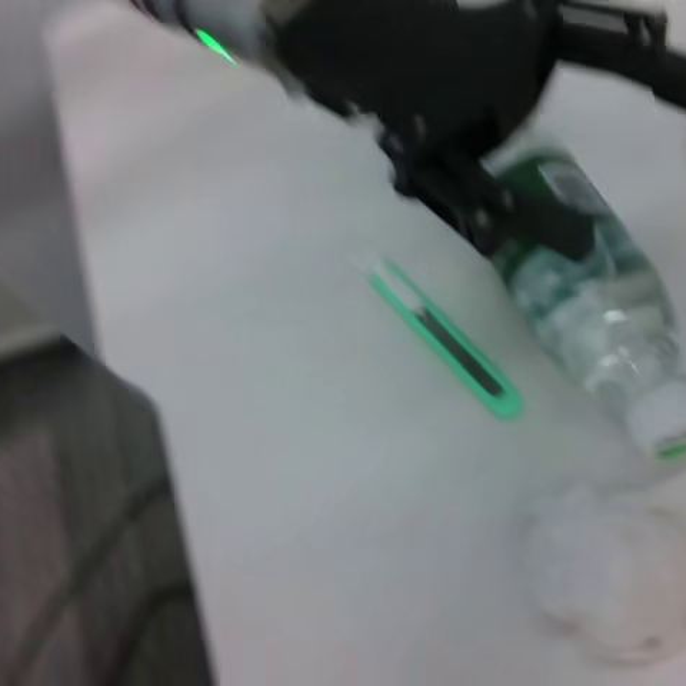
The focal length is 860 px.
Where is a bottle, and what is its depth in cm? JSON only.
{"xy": [599, 313], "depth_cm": 34.8}
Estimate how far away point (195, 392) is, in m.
0.446
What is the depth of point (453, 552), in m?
0.360
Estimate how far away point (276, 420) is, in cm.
42.3
